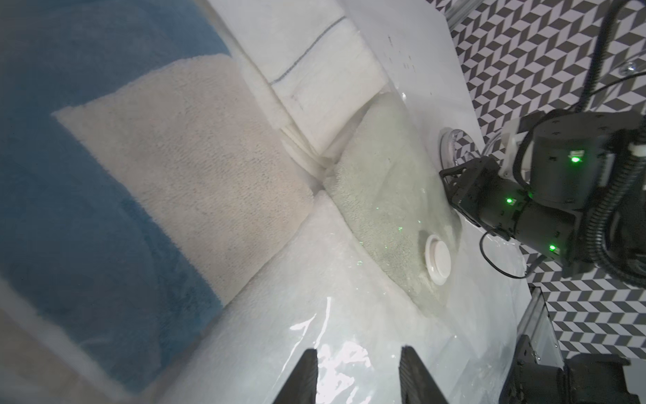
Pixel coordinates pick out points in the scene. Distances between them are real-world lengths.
Q1. I'm wondering how far the spot at pixel (141, 148) is from the spot at pixel (78, 393).
A1. 0.109 metres

Q2. Need to know if the spot at pixel (415, 211) is further from the camera than the spot at pixel (141, 148).
A2. Yes

Q3. Need the closer of the spot at pixel (265, 386) and the spot at pixel (446, 112) to the camera.
A3. The spot at pixel (265, 386)

Q4. distance from camera to the spot at pixel (107, 122)?
A4. 0.123 metres

Q5. I want to know how far the spot at pixel (164, 292) is from the camera.
A5. 0.127 metres

Q6. Estimate depth: the spot at pixel (78, 393).
A6. 0.112 metres

Q7. How far would I have to move to get from the spot at pixel (107, 122) to the spot at pixel (265, 386) in a straight line?
A7. 0.162 metres

